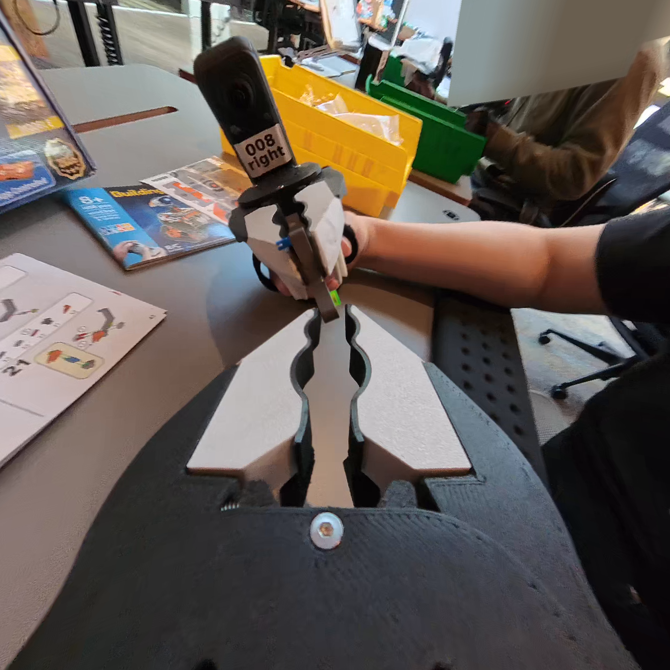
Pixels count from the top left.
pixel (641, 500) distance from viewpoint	20.8 cm
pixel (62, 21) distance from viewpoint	252.5 cm
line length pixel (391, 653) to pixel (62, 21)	451.2 cm
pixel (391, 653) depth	3.8 cm
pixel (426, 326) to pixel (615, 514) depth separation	10.3 cm
